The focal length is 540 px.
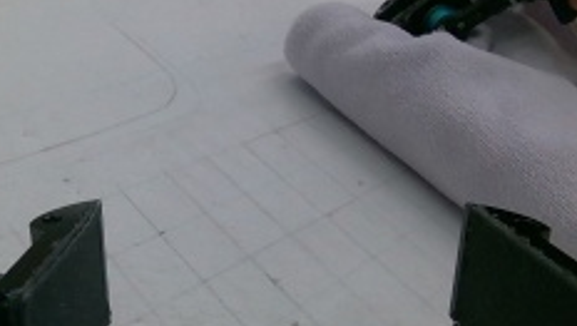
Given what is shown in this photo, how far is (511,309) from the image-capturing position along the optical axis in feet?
0.294

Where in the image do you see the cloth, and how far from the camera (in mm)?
(523, 138), 207 mm

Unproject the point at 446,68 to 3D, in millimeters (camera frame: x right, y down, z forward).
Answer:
(62, -37, 229)

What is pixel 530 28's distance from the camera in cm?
28.5

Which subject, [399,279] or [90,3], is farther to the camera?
[90,3]

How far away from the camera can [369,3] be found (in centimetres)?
39.2

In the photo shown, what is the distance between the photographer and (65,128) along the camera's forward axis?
0.674 feet

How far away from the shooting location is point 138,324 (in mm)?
148

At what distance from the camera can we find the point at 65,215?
0.299 feet

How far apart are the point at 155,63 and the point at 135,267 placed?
12.6cm

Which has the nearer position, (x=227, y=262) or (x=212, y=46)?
(x=227, y=262)

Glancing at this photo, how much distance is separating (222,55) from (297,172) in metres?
0.092

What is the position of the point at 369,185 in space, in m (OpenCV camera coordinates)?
(0.032, 0.010, 0.228)

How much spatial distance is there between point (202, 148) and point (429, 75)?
96 mm

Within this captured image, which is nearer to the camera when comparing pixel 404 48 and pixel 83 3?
pixel 404 48

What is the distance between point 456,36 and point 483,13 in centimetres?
1.4

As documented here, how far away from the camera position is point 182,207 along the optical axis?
0.189m

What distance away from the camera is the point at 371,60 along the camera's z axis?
23.9cm
